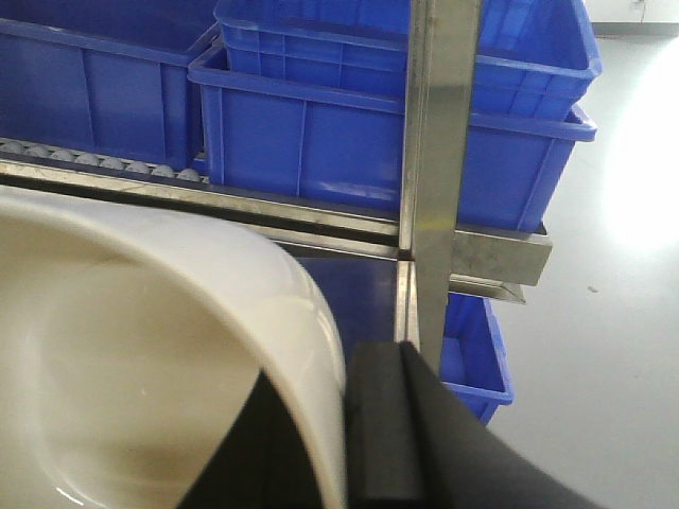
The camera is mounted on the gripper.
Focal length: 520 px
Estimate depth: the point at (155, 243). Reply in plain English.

It's roughly 0.09 m from the lens.

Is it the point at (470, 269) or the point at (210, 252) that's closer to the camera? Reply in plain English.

Should be the point at (210, 252).

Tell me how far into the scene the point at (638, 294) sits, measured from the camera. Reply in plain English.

Roughly 1.69 m.

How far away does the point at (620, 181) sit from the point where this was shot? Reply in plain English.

2.34 m.

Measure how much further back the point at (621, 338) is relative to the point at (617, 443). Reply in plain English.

The point at (621, 338) sits 0.29 m further back.

